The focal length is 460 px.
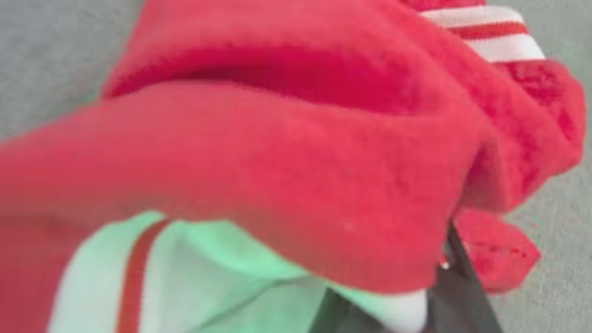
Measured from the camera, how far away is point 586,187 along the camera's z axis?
23.6 centimetres

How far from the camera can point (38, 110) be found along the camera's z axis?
7.61 inches

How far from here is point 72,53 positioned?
20.5 centimetres

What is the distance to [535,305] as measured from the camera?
0.204 metres

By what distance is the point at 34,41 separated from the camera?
0.671 ft

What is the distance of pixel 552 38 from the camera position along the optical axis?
11.01 inches

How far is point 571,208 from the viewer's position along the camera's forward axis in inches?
9.03

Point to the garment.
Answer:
(298, 89)

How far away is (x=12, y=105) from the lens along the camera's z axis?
0.193 m
